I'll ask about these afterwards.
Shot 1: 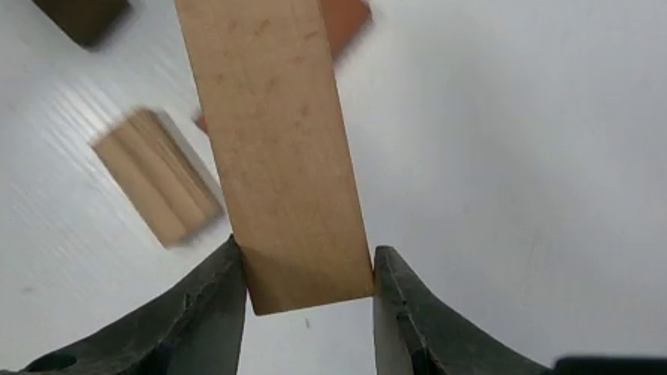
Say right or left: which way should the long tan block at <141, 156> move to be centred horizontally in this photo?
Right.

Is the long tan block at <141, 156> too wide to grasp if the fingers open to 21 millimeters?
Yes.

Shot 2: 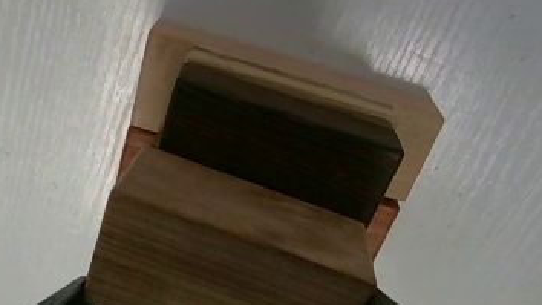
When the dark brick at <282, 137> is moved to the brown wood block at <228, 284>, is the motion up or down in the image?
Down.

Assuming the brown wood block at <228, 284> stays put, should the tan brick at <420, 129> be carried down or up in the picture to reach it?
Down.

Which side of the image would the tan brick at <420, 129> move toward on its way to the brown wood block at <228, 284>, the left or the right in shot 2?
Left.

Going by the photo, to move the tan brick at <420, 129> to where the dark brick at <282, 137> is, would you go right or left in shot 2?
Left.

